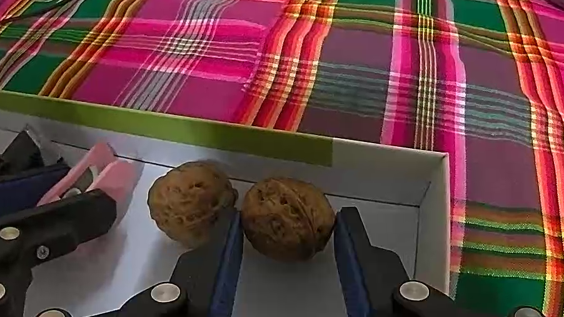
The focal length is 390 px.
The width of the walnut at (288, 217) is 28 mm.
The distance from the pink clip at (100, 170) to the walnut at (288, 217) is 87 mm.
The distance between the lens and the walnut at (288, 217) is 110 mm.
